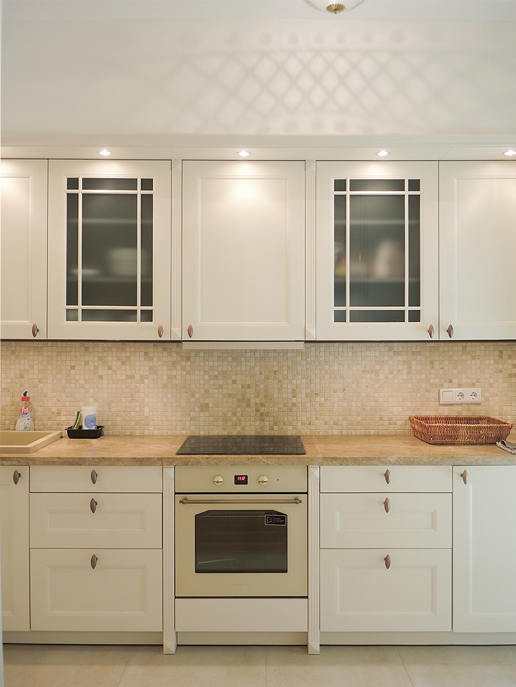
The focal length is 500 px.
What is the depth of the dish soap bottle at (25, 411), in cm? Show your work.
Opposite edges: (24, 391), (24, 430)
Physical size ≈ 21.3 cm
Apparent size = 430 − 391 = 39 px
Depth = focal length × physical size / apparent size = 500 × 21.3 / 39 = 273.1 cm
